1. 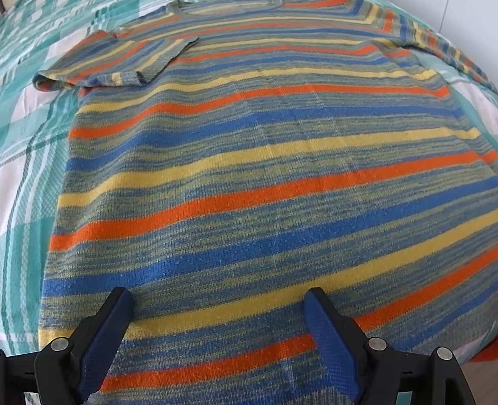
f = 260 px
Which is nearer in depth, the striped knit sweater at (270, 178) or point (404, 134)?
The striped knit sweater at (270, 178)

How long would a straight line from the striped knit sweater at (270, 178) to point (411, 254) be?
About 9.1 cm

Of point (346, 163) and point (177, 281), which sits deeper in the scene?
Point (346, 163)

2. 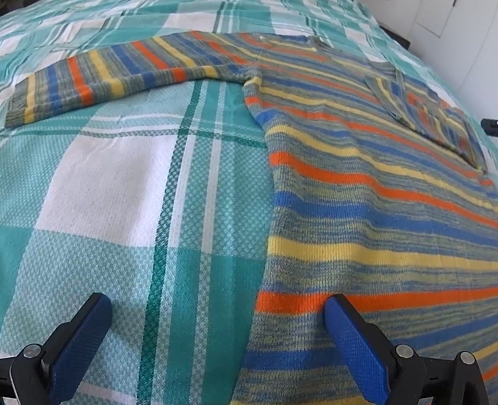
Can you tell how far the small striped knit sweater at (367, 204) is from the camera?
About 15.4 cm

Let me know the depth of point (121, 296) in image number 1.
About 9.6 cm

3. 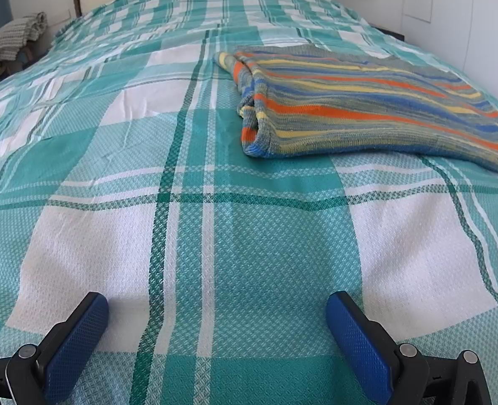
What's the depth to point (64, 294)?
About 8.3 cm

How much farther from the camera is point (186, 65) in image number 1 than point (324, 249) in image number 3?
10.6 cm

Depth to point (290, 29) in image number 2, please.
About 38.6 cm

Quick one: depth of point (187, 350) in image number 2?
About 9.6 cm

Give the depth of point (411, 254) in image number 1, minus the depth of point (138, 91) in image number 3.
-11.0 cm

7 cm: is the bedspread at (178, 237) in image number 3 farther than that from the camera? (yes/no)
Yes

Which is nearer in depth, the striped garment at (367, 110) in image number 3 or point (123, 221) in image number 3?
Point (123, 221) in image number 3

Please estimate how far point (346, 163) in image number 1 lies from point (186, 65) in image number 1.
About 16.2 cm

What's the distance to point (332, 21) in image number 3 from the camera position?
About 85.0 cm

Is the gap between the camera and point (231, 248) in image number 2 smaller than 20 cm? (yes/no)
Yes

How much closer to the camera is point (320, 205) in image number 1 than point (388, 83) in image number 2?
20.3 cm

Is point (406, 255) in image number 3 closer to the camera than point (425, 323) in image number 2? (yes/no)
Yes

